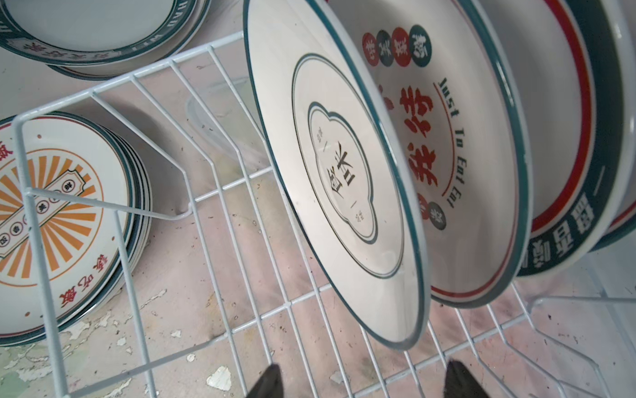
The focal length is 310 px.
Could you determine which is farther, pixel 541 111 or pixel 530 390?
pixel 530 390

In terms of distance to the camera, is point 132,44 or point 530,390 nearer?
point 530,390

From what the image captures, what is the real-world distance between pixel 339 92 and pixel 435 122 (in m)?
0.056

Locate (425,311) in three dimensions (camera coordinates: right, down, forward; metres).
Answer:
(0.043, 0.042, 0.117)

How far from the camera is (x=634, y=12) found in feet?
0.348

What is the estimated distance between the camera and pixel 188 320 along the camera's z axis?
294 mm

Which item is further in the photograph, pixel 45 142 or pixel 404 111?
pixel 45 142

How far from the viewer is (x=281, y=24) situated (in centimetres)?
15.4

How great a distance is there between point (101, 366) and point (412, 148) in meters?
0.317

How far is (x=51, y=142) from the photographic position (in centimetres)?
31.3

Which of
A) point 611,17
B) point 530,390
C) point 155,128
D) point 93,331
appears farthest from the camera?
point 155,128

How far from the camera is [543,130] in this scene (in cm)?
14.2

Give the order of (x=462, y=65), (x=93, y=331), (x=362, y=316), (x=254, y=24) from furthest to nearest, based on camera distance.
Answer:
1. (x=93, y=331)
2. (x=362, y=316)
3. (x=254, y=24)
4. (x=462, y=65)

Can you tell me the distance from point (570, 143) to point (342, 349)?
0.222 m

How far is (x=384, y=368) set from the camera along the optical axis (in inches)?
10.14

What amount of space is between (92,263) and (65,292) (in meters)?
0.027

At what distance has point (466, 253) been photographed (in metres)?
0.165

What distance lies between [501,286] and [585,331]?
199 millimetres

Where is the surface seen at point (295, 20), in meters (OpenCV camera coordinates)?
(-0.008, -0.073, 0.138)

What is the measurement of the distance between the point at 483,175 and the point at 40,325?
13.22 inches

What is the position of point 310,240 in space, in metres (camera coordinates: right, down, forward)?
(-0.004, 0.032, 0.252)

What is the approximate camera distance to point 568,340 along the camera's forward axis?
0.238 meters

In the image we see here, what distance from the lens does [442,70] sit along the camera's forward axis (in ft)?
0.464
